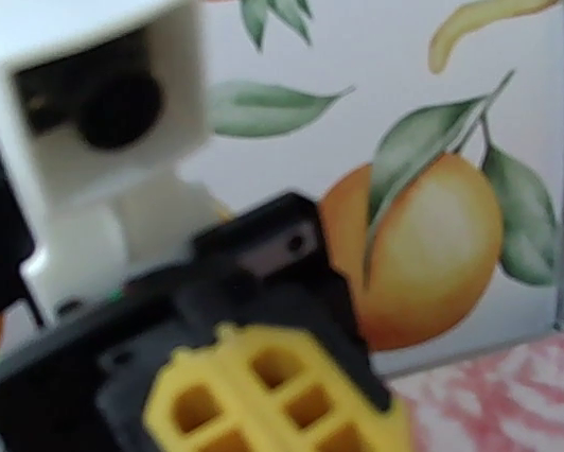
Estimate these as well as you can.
- viewer distance to point [301, 206]: 19.1 cm
- sensor-to-point [172, 432] distance: 13.3 cm
- point [489, 416] distance from point [301, 206]: 61.5 cm
